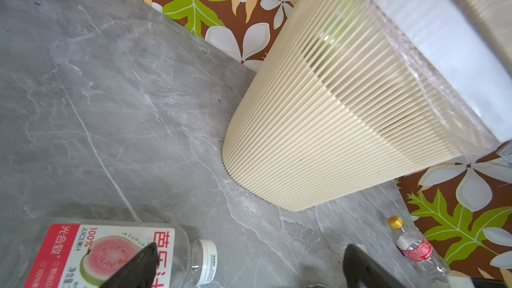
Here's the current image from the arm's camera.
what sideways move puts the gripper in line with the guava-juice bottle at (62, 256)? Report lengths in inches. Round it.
5 in to the left

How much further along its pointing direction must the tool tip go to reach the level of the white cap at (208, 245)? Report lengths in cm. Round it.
7 cm

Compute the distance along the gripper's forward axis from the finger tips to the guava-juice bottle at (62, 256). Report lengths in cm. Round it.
3 cm

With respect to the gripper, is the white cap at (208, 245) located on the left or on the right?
left

